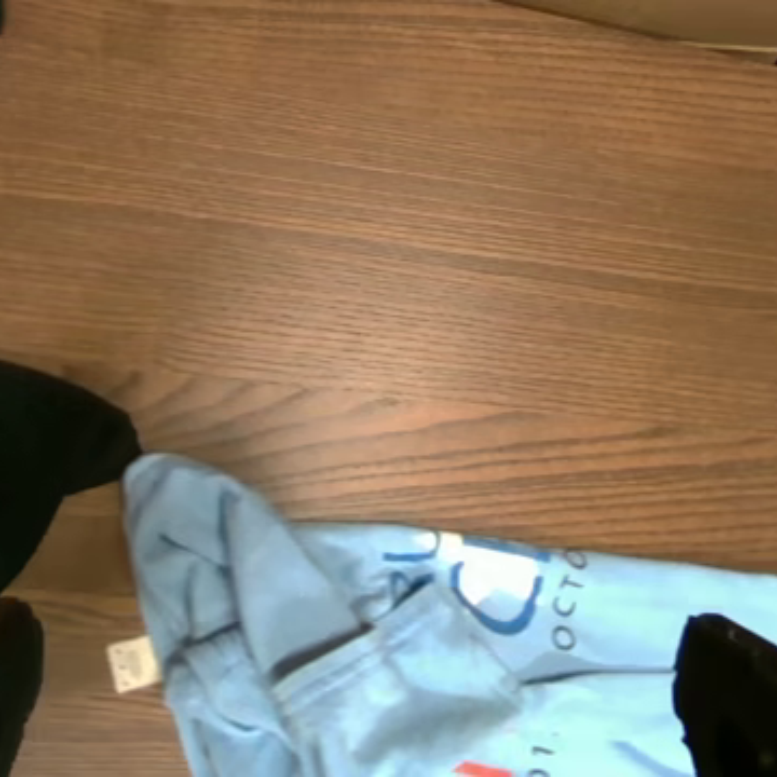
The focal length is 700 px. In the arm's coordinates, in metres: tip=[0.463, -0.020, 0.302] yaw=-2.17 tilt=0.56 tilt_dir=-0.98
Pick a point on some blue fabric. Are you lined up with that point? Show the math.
Blue fabric: at (376, 648)
Spot straight below the gripper: (242, 485)
Error right in the picture ≈ 0.066 m
Error up in the picture ≈ -0.081 m
Picture right, in the arm's axes = (cos(yaw), sin(yaw)) = (cos(-2.17), sin(-2.17)) = (-0.564, -0.826)
Picture up, in the arm's axes = (-sin(yaw), cos(yaw)) = (0.826, -0.564)
Move = error right × picture right + error up × picture up = 0.066 × (-0.564, -0.826) + (-0.081) × (0.826, -0.564) = (-0.104, -0.009) m
Goal = tip + move = (0.463, -0.020) + (-0.104, -0.009) = (0.359, -0.029) m
Distance to move = √((-0.104)² + (-0.009)²) = 0.104 m
Lined up (within 0.02 m)? 0.104 ≥ 0.02, so no
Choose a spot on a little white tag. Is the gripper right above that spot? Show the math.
Little white tag: at (128, 655)
Spot straight below the gripper: (242, 485)
Error right in the picture ≈ -0.058 m
Error up in the picture ≈ -0.094 m
Picture right, in the arm's axes = (cos(yaw), sin(yaw)) = (cos(-2.17), sin(-2.17)) = (-0.564, -0.826)
Picture up, in the arm's axes = (-sin(yaw), cos(yaw)) = (0.826, -0.564)
Move = error right × picture right + error up × picture up = -0.058 × (-0.564, -0.826) + (-0.094) × (0.826, -0.564) = (-0.045, 0.101) m
Goal = tip + move = (0.463, -0.020) + (-0.045, 0.101) = (0.418, 0.081) m
Distance to move = √((-0.045)² + 0.101²) = 0.111 m
Lined up (within 0.02 m)? 0.111 ≥ 0.02, so no
